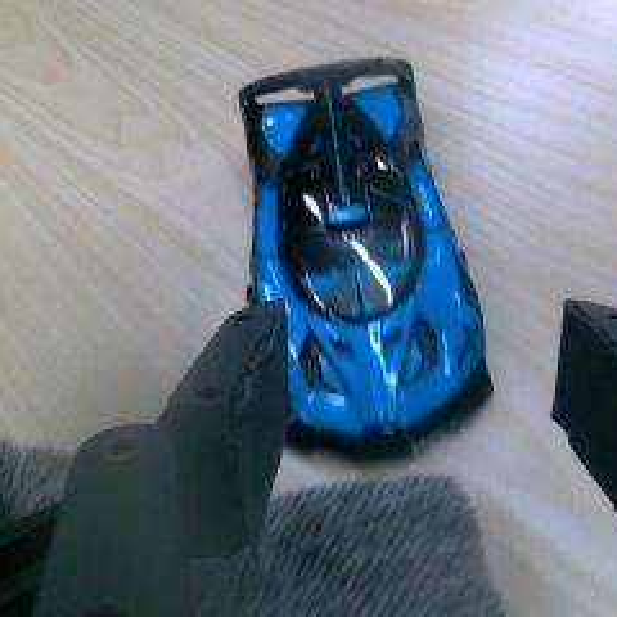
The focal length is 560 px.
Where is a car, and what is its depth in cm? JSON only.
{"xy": [358, 258], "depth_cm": 16.9}
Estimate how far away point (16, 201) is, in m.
0.24
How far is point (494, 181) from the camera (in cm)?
22.1
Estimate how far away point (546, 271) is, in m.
0.19
